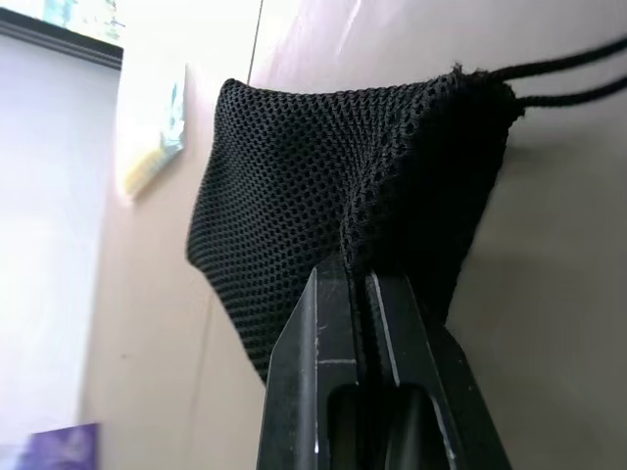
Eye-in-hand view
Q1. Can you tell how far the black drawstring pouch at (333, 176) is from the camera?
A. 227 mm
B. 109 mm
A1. B

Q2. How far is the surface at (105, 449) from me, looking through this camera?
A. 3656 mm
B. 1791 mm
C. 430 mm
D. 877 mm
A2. C

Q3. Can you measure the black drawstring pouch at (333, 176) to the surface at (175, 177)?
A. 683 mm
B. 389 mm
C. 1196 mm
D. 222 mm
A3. D

